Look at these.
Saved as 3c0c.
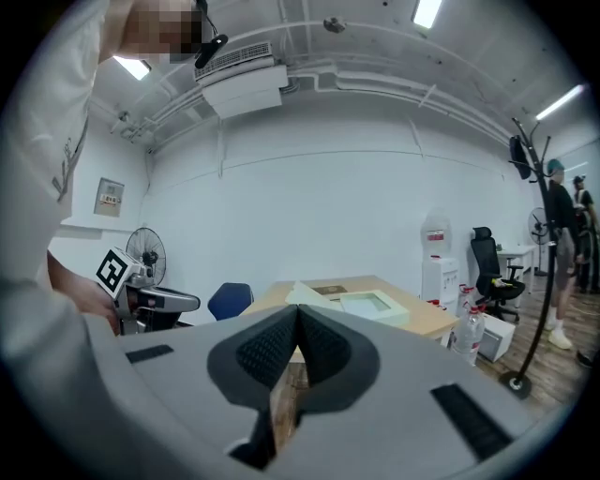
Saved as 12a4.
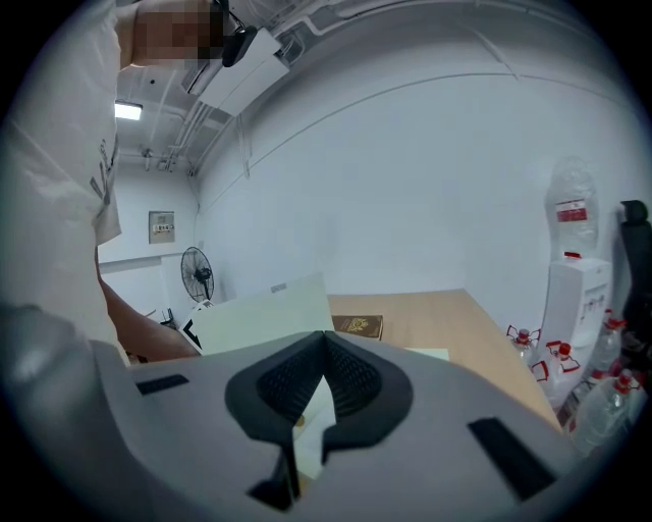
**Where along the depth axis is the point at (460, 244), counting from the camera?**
2.2 feet.

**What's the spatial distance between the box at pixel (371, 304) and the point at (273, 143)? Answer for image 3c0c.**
6.2 feet.

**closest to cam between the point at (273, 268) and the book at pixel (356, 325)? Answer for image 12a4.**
The book at pixel (356, 325).

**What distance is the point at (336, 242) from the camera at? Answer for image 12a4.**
3.5 feet.

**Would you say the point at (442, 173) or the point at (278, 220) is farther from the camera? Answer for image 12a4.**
The point at (278, 220).

